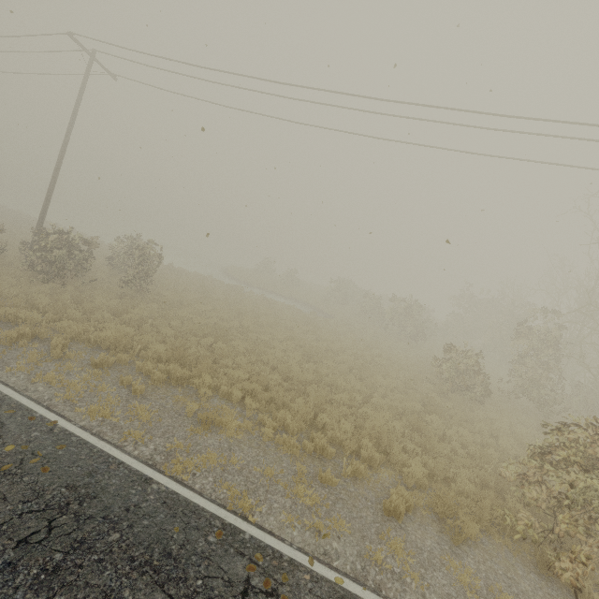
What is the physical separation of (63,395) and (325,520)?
664 cm

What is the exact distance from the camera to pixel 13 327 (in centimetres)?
973

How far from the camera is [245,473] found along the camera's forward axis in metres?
6.41

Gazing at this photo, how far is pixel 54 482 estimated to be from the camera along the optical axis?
4848 millimetres

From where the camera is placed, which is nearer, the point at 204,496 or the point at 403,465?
the point at 204,496

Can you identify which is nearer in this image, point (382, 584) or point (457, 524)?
point (382, 584)

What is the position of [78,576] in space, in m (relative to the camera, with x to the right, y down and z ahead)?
(-2.76, 3.45, 3.73)

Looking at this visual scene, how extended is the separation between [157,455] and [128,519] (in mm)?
1639

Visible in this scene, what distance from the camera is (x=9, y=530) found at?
401cm

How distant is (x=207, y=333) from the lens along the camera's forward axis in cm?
1345

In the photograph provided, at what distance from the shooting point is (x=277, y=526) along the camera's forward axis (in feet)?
17.6

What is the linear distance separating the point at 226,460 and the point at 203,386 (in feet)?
9.08

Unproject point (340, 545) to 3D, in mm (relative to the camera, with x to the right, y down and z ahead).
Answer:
(729, 4396, 5359)

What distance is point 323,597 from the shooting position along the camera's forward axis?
430 cm

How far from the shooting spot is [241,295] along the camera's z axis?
2228cm

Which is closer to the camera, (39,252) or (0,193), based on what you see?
(39,252)

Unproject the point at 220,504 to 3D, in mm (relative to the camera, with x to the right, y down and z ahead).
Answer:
(-1437, 3715, 5441)

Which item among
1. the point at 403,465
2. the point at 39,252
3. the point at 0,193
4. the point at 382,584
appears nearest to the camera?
the point at 382,584

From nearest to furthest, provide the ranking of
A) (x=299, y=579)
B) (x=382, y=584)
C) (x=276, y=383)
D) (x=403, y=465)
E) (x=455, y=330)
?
(x=299, y=579) → (x=382, y=584) → (x=403, y=465) → (x=276, y=383) → (x=455, y=330)

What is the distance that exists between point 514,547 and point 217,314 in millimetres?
14243

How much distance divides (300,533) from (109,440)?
4.24 m
